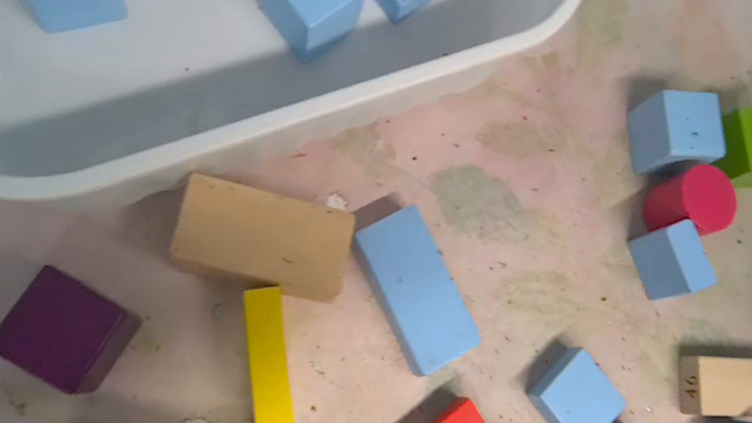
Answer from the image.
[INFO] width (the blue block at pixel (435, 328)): 1.2 inches
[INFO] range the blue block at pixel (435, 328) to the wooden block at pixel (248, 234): 3.1 inches
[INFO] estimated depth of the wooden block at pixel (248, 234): 8.4 inches
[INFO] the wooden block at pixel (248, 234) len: 2.3 inches
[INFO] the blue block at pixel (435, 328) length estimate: 2.3 inches
